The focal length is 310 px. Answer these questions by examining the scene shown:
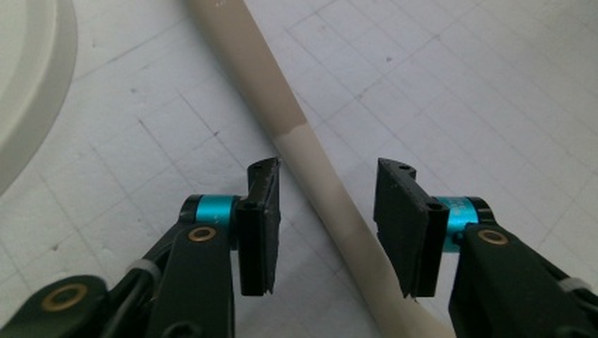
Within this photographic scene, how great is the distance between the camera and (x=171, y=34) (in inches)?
5.43

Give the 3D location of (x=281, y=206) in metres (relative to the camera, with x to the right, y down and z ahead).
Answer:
(-0.006, 0.015, 0.116)

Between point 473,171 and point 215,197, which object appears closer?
point 215,197

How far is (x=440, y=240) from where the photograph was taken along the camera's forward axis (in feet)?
0.225

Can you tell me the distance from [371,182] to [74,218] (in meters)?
0.110

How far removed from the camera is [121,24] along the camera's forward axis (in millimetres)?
137

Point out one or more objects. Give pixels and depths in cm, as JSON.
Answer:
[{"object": "handle", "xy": [247, 54], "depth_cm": 12.1}]

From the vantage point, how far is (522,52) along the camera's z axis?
0.156m

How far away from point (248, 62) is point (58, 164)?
8.1 centimetres

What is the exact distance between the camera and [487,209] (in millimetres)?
75

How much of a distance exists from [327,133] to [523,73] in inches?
4.25

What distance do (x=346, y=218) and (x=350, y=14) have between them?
0.345 ft

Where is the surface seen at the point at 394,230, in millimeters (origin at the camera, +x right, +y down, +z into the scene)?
(27, 17, 84)

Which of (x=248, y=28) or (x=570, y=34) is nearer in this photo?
(x=248, y=28)

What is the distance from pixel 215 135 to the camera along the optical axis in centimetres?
12.3

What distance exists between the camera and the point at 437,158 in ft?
0.426

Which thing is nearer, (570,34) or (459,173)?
(459,173)

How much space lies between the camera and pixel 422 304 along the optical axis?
103mm
